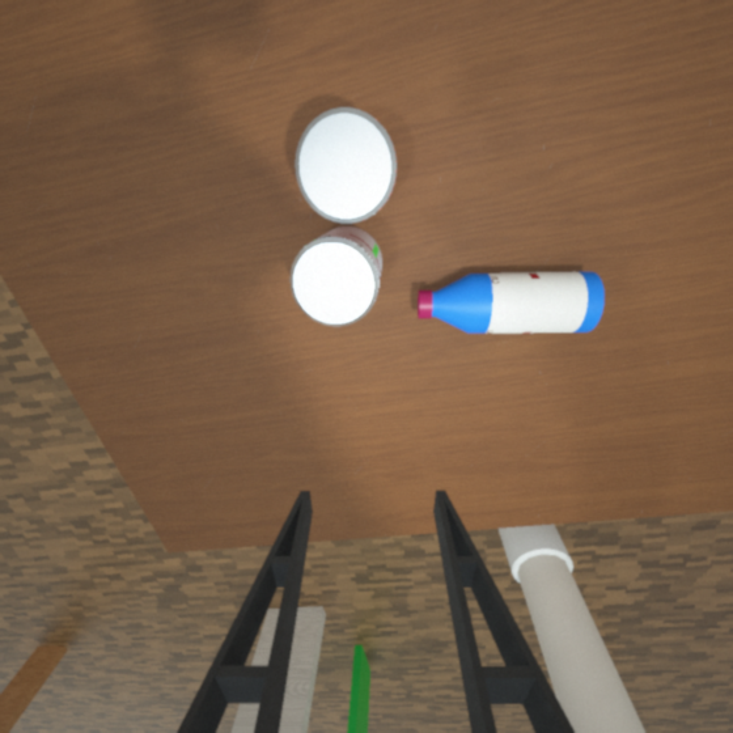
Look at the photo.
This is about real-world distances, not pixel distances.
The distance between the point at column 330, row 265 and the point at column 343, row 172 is 67 mm.
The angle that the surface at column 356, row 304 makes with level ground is 0 deg.
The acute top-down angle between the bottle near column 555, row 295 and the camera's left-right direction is 2 deg.
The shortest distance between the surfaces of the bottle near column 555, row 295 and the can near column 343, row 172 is 87 mm.
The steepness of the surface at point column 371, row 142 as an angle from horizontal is 0 deg.
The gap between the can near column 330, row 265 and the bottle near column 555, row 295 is 42 mm.
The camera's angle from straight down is 26 deg.
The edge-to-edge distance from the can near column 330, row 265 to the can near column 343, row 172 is 11 mm.
